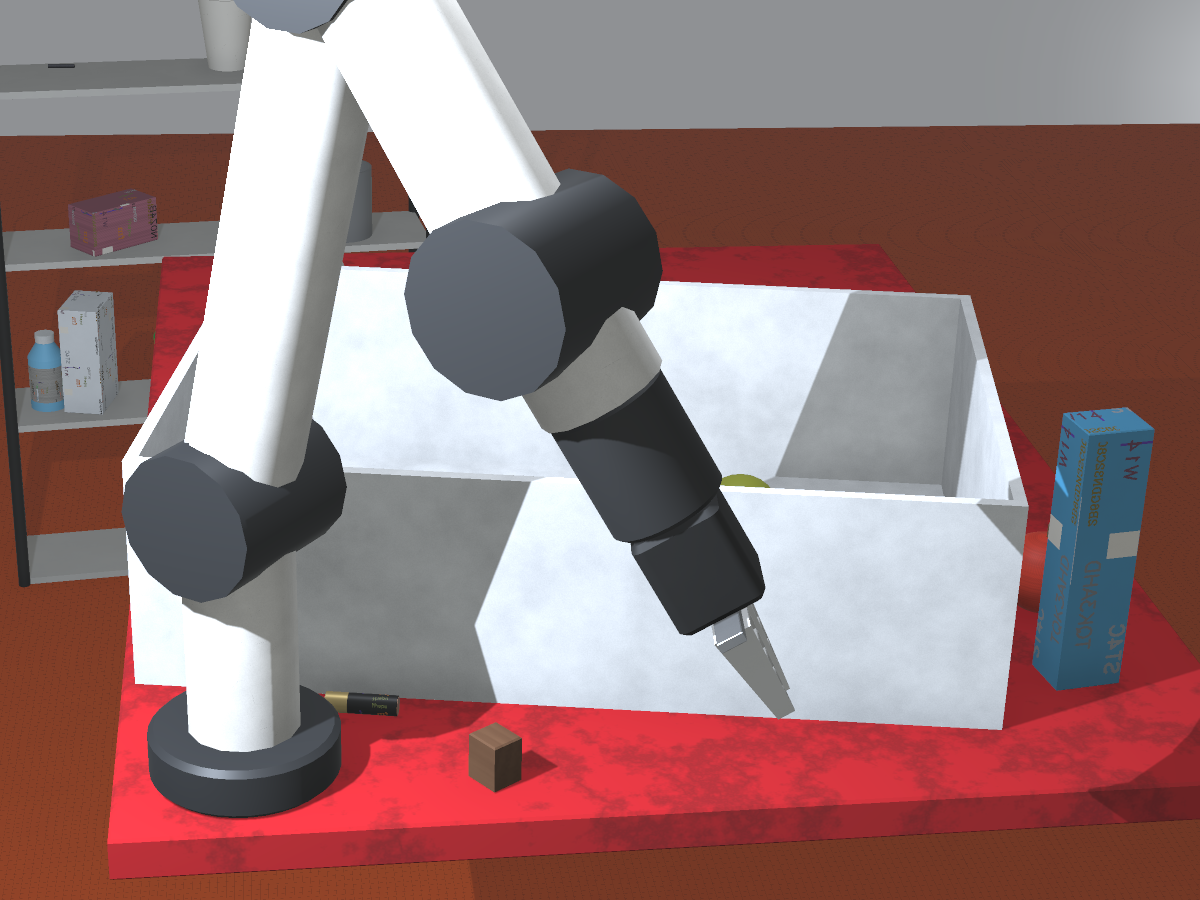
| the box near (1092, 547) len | 0.7 feet |
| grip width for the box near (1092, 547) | 0.2 feet |
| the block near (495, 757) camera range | 4.8 feet |
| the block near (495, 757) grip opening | 0.1 feet |
